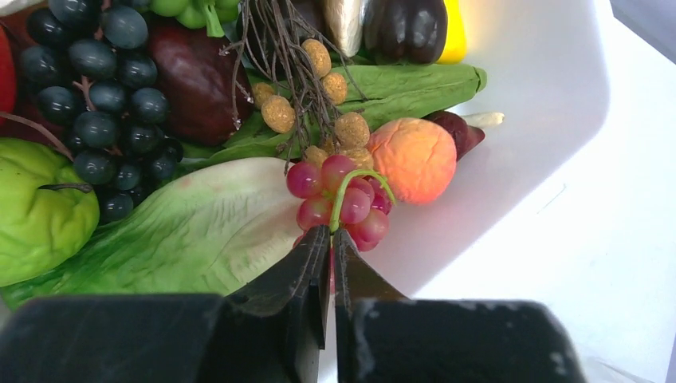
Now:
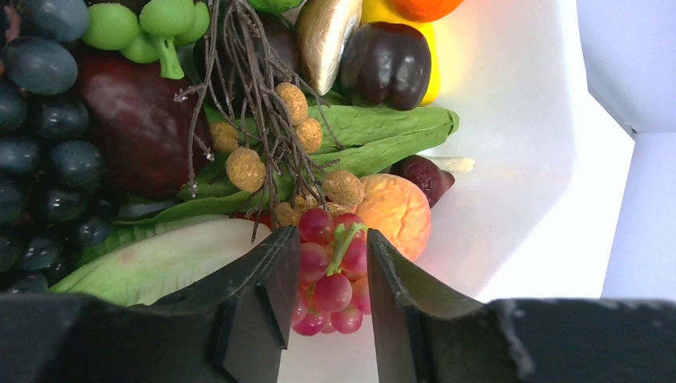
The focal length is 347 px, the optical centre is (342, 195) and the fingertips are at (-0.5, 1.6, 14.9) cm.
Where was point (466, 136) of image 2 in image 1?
[496, 93]
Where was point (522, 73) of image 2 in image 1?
[546, 19]
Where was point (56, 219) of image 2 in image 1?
[137, 150]
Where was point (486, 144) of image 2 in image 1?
[516, 99]
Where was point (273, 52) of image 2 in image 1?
[297, 13]
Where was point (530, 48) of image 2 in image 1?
out of view
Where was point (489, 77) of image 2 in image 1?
[514, 29]
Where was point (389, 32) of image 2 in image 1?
out of view
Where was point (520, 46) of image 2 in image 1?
out of view
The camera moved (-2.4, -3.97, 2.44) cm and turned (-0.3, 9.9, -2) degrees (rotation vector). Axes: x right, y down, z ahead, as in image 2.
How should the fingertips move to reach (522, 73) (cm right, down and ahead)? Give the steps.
In image 1: (546, 19)
Lens distortion: small
Without the rotation = (546, 19) rotated by (0.3, -9.9, 2) degrees = (478, 37)
Disparity in x = 478 − 522 = -44 px
Pixels from centre = 478 − 342 = 136 px
Depth = (focal length × move right − pixels from centre × move ahead) ÷ disparity = (347 × (-2.4) − 136 × 2.44) ÷ (-44) = (-832.8 − 331.84) ÷ (-44) = -1164.64 ÷ (-44) = 26.5 cm
Right of the camera ≈ 13.9 cm
Down from the camera ≈ -9.4 cm
Offset = (right, down, depth) − fingertips = (13.9, -9.4, 26.5) − (-0.5, 1.6, 14.9) = (14.4, -11.0, 11.6) cm
Between the fingers? no
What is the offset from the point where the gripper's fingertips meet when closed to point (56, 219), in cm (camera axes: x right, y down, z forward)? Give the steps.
In image 1: (137, 150)
Lens distortion: small
Without the rotation = (137, 150) rotated by (0.3, -9.9, 2) degrees = (48, 133)
Disparity in y = 133 − 219 = -86 px
Pixels from centre = 133 − 195 = -62 px
Depth = (focal length × move down − pixels from centre × move ahead) ÷ disparity = (347 × (-3.97) − (-62) × 2.44) ÷ (-86) = (-1377.59 − (-151.28)) ÷ (-86) = -1226.31 ÷ (-86) = 14.3 cm
Right of the camera ≈ -12.0 cm
Down from the camera ≈ 1.0 cm
Offset = (right, down, depth) − fingertips = (-12.0, 1.0, 14.3) − (-0.5, 1.6, 14.9) = (-11.5, -0.6, -0.6) cm
Between the fingers? no
